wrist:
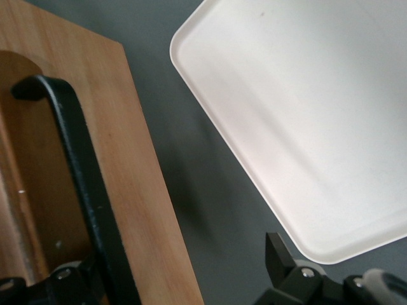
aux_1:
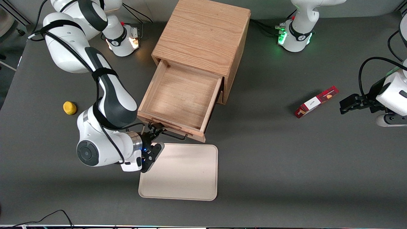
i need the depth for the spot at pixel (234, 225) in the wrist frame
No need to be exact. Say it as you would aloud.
fourteen inches
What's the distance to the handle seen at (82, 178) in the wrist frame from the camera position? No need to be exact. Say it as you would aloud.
four inches
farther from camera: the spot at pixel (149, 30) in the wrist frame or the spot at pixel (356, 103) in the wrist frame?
the spot at pixel (149, 30) in the wrist frame
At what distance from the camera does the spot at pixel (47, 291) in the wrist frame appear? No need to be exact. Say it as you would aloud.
four inches
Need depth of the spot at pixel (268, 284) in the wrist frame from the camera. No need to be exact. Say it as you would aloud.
fourteen inches
